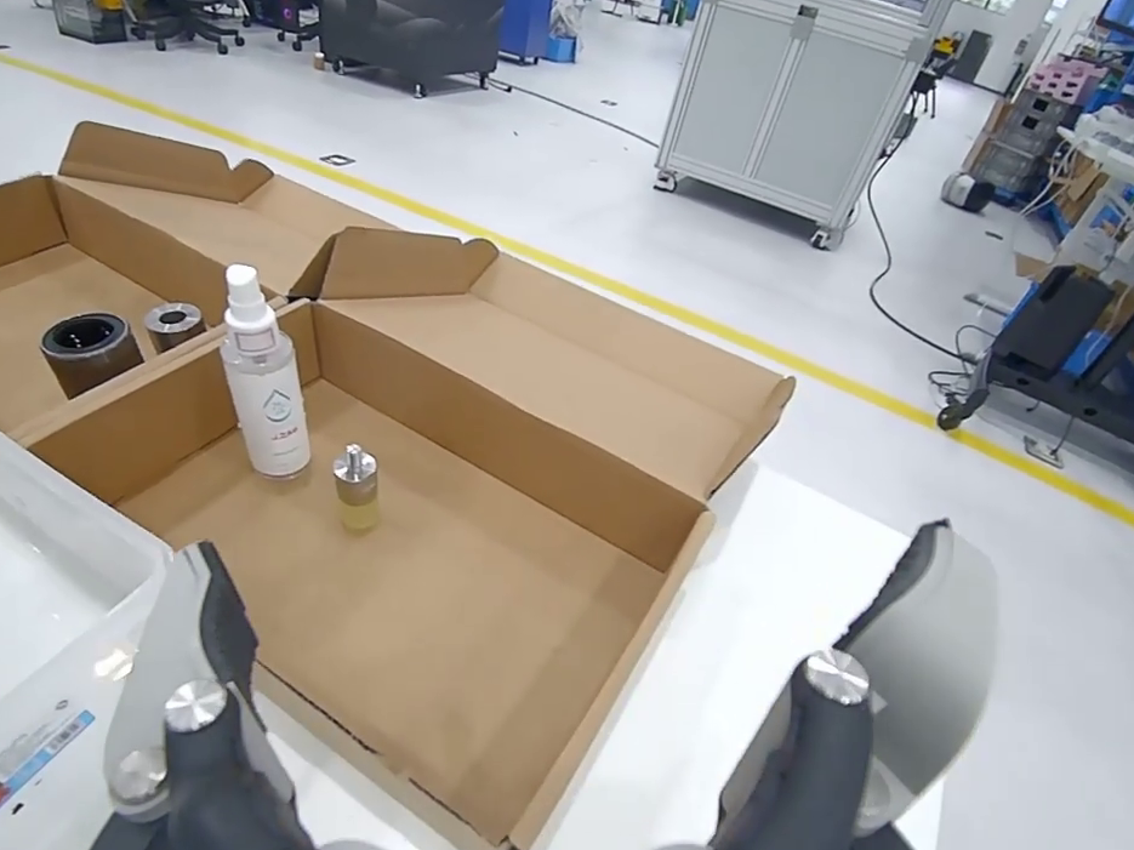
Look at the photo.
In the real world, how wide is the white spray bottle? Give it in cm. Tell me briefly.
Around 4.0 centimeters across.
hey which is further back, the larger dark cylinder near (x=83, y=352) or the small silver cylinder near (x=174, y=326)
Tell me briefly.
The small silver cylinder.
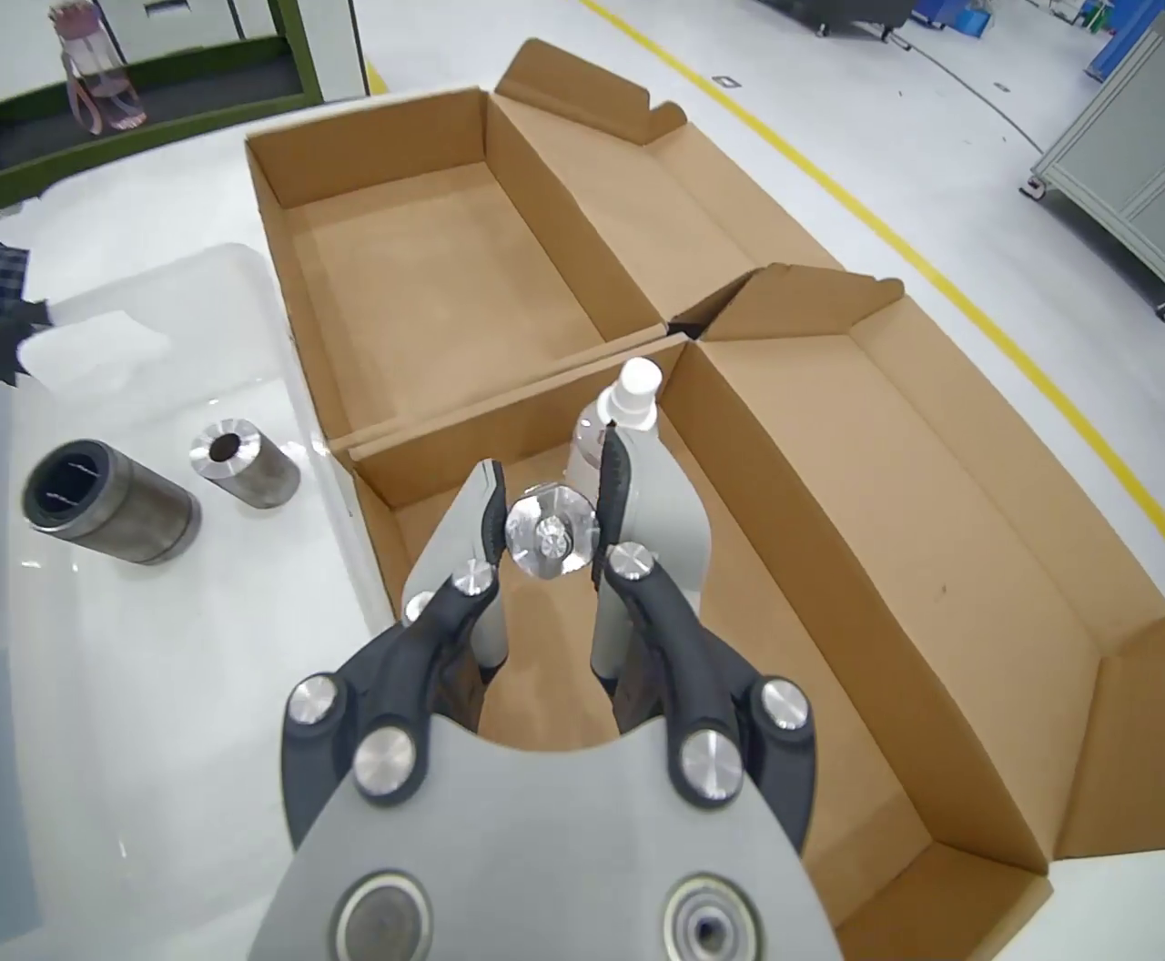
In the real world, how wide is the silver sleeve? Give it in cm. Tell me briefly.
Around 3.8 centimeters across.
hey which is further back, the dark cylindrical bushing or the small white spray bottle
Tell me briefly.
The dark cylindrical bushing.
